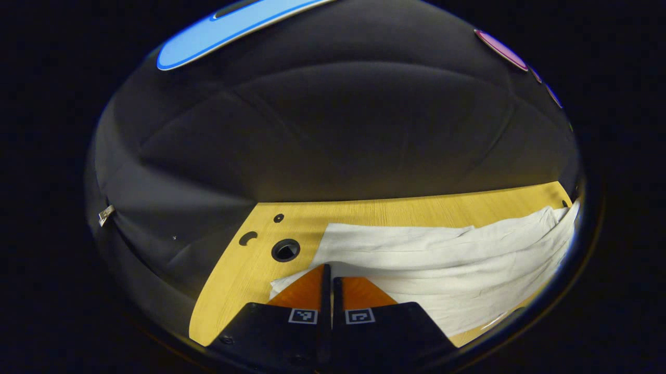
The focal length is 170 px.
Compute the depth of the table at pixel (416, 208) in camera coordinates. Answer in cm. ~27.4 cm
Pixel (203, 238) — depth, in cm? ~34.9 cm
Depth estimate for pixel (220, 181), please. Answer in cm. ~26.0 cm
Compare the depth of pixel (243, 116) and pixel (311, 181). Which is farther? pixel (311, 181)
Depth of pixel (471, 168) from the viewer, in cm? ~18.7 cm
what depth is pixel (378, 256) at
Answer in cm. ~21.0 cm
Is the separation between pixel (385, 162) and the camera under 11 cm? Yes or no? no
